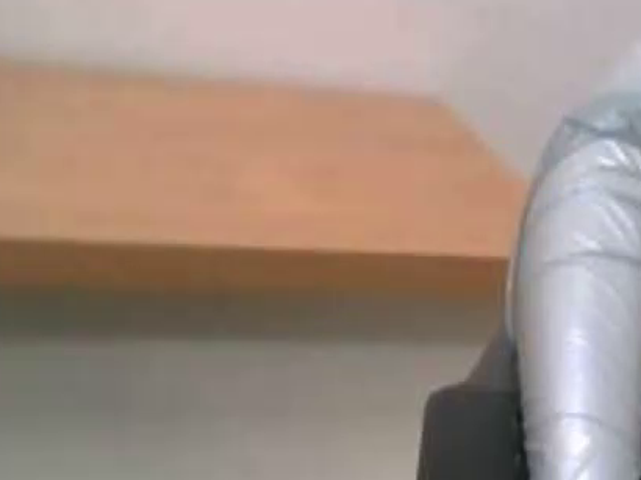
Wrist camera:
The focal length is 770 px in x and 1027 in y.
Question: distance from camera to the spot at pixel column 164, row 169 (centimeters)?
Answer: The camera is 34.6 centimeters from the spot at pixel column 164, row 169.

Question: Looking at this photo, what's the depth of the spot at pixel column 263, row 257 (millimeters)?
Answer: It's about 262 millimeters away.

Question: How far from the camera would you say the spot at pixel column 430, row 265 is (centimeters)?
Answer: About 26.2 centimeters.

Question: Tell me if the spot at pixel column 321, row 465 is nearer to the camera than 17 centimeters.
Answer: No

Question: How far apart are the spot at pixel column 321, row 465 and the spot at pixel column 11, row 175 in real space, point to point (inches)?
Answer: Just about 5.6 inches.

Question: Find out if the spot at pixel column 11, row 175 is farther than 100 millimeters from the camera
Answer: Yes

